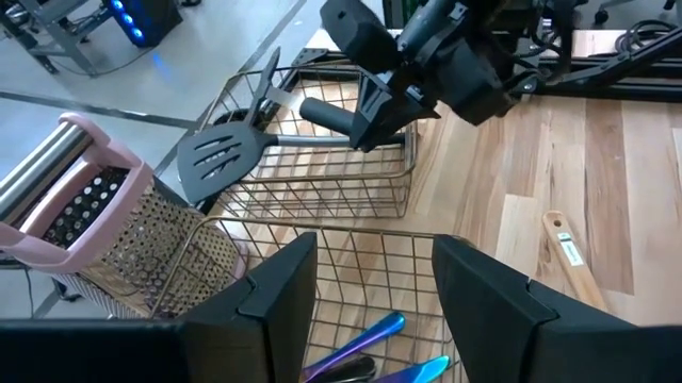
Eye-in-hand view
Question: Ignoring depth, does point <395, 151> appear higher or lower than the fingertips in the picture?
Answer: higher

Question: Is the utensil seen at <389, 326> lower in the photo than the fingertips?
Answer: yes

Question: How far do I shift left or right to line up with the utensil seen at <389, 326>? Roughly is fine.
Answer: 39 mm to the right

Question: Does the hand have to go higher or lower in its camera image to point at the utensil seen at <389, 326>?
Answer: down

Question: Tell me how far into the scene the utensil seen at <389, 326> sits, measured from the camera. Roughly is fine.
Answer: 374 mm

